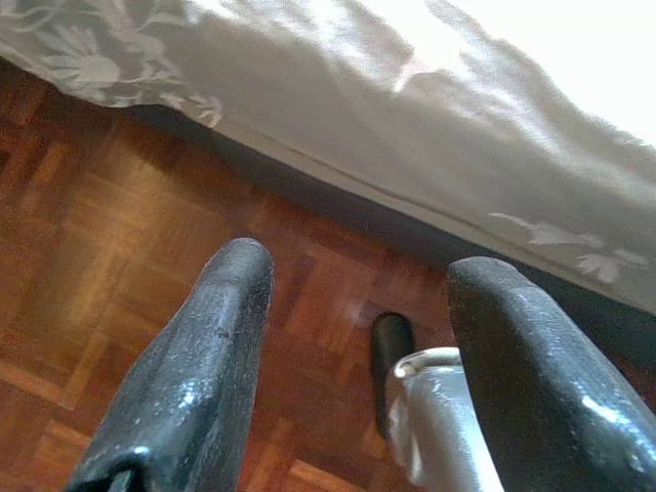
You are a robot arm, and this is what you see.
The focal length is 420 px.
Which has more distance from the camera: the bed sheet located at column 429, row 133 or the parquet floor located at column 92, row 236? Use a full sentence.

Comparing the parquet floor located at column 92, row 236 with the bed sheet located at column 429, row 133, the object at greater depth is the parquet floor.

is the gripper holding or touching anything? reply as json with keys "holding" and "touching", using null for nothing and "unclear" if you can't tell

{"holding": null, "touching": "unclear"}

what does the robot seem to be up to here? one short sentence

it seems to be reaching down toward a shiny silver thing with a black part on the wooden floor.

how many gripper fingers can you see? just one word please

two

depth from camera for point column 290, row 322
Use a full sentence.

The distance between the lens and point column 290, row 322 is 67.3 cm.

